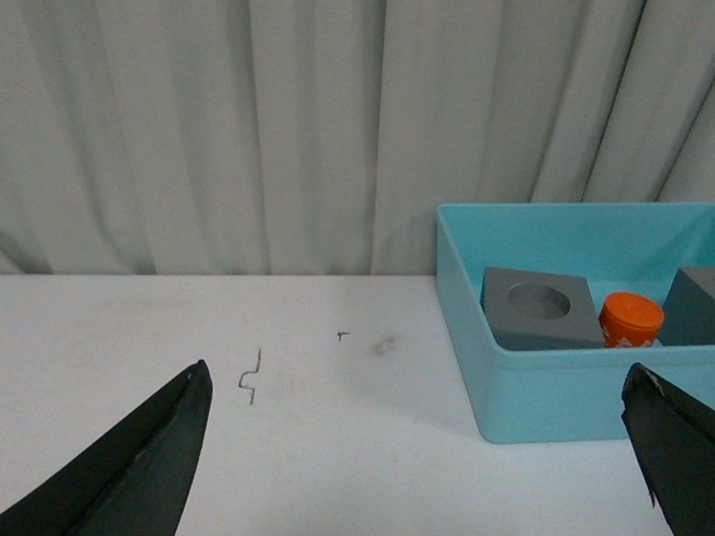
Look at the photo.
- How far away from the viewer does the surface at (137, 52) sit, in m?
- 0.436 meters
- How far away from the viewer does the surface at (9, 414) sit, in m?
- 0.423 meters
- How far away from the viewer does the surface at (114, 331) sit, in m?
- 0.515 meters
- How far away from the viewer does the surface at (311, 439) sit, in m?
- 0.404 meters
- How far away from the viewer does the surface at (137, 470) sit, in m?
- 0.073 meters
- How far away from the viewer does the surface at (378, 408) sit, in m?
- 0.431 meters
